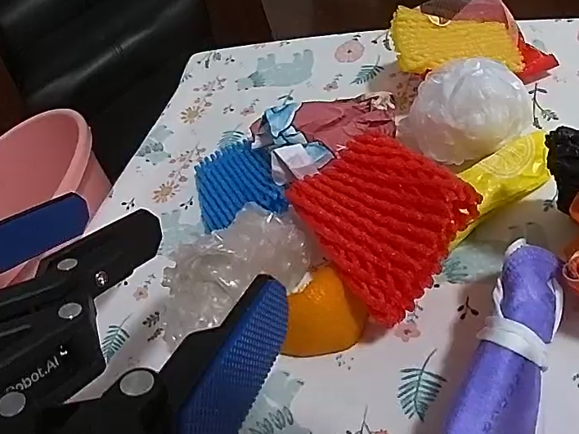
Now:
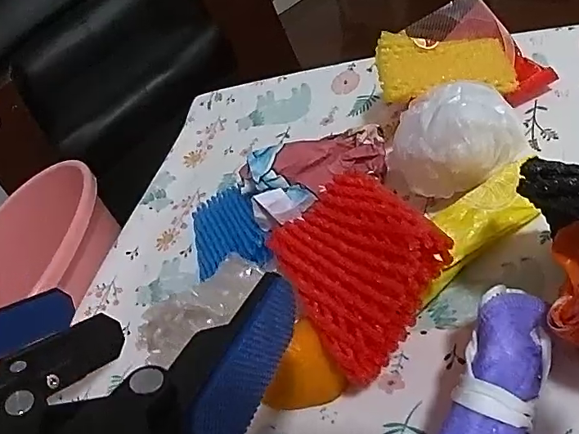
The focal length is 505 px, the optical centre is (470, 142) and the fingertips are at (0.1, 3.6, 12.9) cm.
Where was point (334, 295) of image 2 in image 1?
[362, 243]
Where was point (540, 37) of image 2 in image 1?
[540, 25]
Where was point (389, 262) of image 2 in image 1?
[420, 212]
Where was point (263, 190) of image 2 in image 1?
[282, 144]
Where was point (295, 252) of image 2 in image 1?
[318, 203]
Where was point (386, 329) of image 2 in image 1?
[416, 275]
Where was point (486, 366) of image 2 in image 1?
[514, 307]
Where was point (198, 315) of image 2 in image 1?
[217, 261]
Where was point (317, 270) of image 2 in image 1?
[343, 220]
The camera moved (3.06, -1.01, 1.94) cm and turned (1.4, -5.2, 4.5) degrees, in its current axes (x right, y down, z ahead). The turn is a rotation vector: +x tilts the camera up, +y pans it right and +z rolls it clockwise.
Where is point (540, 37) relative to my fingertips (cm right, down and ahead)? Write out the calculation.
Match in image 1: (540, 25)
Lens distortion: small
Without the rotation = (540, 25) rotated by (-1.4, 5.2, -4.5) degrees = (578, 29)
Disparity in x = 578 - 540 = 38 px
Pixels from centre = 578 - 470 = 108 px
Depth = (focal length * move right - pixels from centre * move ahead) / disparity = (505 * 3.06 - 108 * 1.94) / 38 = (1545.3 - 209.52) / 38 = 1335.78 / 38 = 35.2 cm
Right of the camera ~ 5.0 cm
Down from the camera ~ -7.5 cm
Offset = (right, down, depth) - fingertips = (5.0, -7.5, 35.2) - (0.1, 3.6, 12.9) = (4.9, -11.1, 22.3) cm
If I closed now, would that point be between the fingertips? no
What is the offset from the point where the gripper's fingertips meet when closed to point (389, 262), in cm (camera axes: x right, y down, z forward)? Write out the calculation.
Match in image 1: (420, 212)
Lens distortion: small
Without the rotation = (420, 212) rotated by (-1.4, 5.2, -4.5) degrees = (472, 226)
Disparity in x = 472 - 389 = 83 px
Pixels from centre = 472 - 470 = 2 px
Depth = (focal length * move right - pixels from centre * move ahead) / disparity = (505 * 3.06 - 2 * 1.94) / 83 = (1545.3 - 3.88) / 83 = 1541.42 / 83 = 18.6 cm
Right of the camera ~ -3.1 cm
Down from the camera ~ 4.6 cm
Offset = (right, down, depth) - fingertips = (-3.1, 4.6, 18.6) - (0.1, 3.6, 12.9) = (-3.2, 1.0, 5.7) cm
If I closed now, would that point be between the fingertips? no
